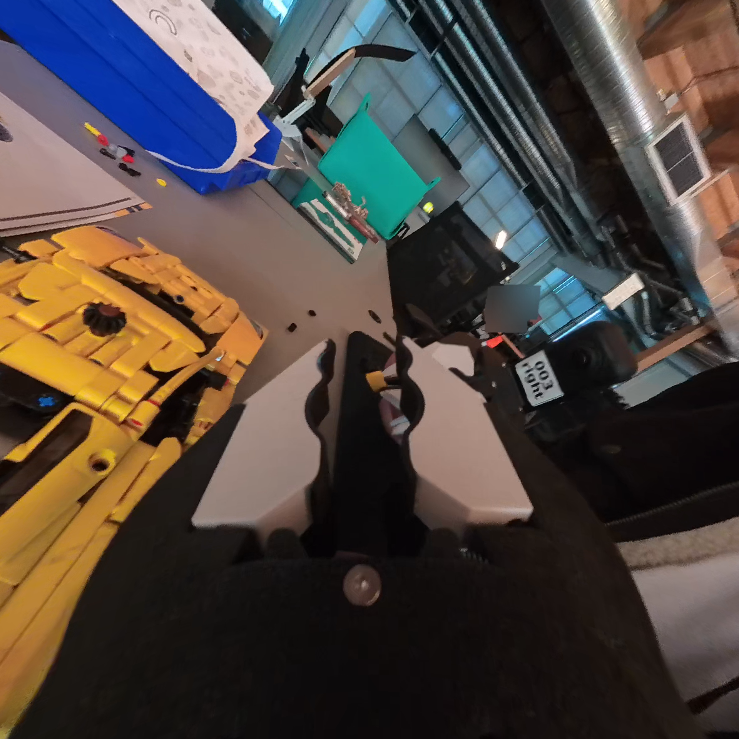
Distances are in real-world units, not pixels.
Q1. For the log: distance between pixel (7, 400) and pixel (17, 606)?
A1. 0.058 m.

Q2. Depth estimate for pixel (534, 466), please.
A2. 0.075 m.

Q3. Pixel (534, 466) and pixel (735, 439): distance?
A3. 0.304 m.

